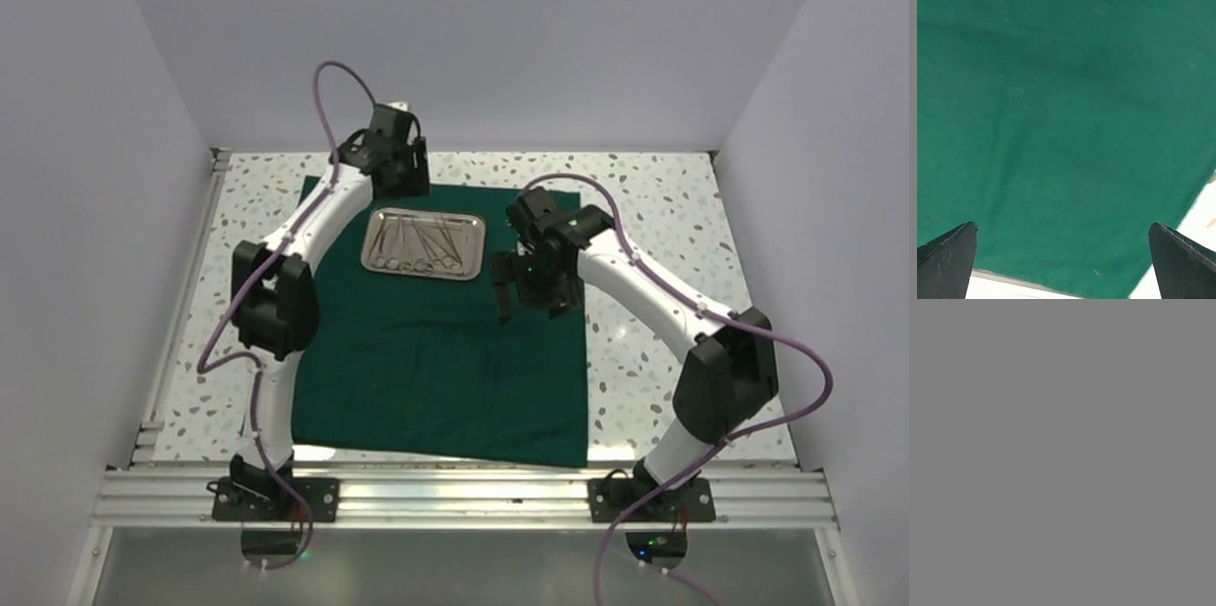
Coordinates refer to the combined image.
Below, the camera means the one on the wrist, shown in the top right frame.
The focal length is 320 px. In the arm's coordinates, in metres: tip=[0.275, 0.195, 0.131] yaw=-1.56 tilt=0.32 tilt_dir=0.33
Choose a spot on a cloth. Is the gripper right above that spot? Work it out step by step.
Cloth: at (1003, 114)
Spot straight below the gripper: (1080, 132)
Error right in the image ≈ -0.060 m
Error up in the image ≈ 0.014 m
Image right, in the arm's axes = (cos(yaw), sin(yaw)) = (cos(-1.56), sin(-1.56)) = (0.011, -1.000)
Image up, in the arm's axes = (-sin(yaw), cos(yaw)) = (1.000, 0.011)
Move = error right × image right + error up × image up = -0.060 × (0.011, -1.000) + 0.014 × (1.000, 0.011) = (0.013, 0.060) m
New position = tip + move = (0.275, 0.195) + (0.013, 0.060) = (0.288, 0.255) m
Distance to move = √(0.013² + 0.060²) = 0.061 m
Lined up (within 0.02 m)? 0.061 ≥ 0.02, so no
